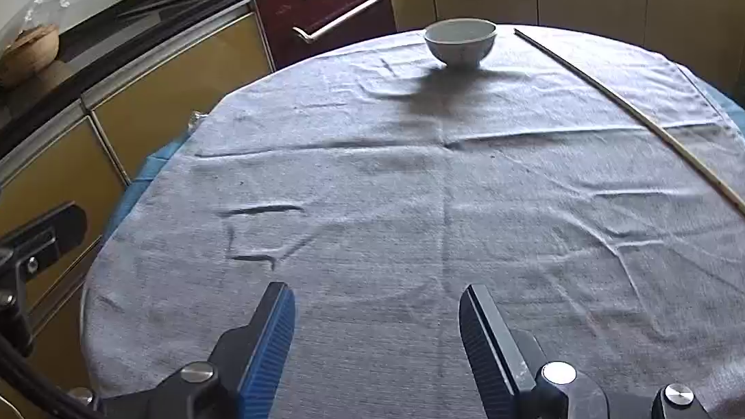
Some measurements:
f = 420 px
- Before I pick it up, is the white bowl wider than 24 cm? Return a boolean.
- false
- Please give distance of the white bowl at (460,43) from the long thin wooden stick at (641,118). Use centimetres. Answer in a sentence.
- The vector from the white bowl to the long thin wooden stick has a length of 27.4 cm.
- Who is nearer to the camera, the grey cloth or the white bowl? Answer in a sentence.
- Comparing the grey cloth and the white bowl, the smaller distance from the camera belongs to the grey cloth.
